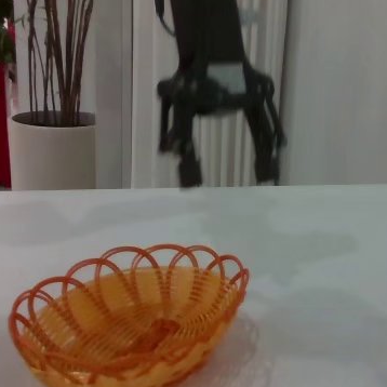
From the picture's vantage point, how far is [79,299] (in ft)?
1.46

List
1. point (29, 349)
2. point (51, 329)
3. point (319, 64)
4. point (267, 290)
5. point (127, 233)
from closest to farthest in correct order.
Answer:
point (29, 349)
point (51, 329)
point (267, 290)
point (127, 233)
point (319, 64)

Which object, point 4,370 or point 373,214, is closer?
point 4,370

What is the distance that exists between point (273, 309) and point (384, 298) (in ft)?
0.32

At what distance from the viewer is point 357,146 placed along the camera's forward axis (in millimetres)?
1184

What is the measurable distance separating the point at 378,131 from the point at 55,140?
1401mm

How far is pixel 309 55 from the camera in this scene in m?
1.48

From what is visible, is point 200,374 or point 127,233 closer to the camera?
point 200,374

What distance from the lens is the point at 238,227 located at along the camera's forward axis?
0.68m

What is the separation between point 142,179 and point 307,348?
4.661 ft

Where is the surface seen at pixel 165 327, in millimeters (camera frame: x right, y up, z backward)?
(-19, -93, -451)

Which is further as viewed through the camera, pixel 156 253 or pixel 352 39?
pixel 352 39

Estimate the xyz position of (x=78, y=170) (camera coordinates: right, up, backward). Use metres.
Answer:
(-0.398, 0.080, -2.300)

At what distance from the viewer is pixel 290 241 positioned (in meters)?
0.64

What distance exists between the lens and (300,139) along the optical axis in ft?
5.03

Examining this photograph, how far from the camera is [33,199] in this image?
2.482 feet

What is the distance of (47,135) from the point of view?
2246 millimetres

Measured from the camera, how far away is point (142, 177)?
1836 millimetres

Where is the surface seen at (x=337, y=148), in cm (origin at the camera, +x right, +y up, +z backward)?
(28.5, 8.9, -128.4)

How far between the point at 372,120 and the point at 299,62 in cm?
48.4

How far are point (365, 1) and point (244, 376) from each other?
0.91 m

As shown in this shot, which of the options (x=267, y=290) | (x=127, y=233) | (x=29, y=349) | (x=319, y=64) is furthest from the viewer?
(x=319, y=64)

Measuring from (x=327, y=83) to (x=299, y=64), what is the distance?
216 mm
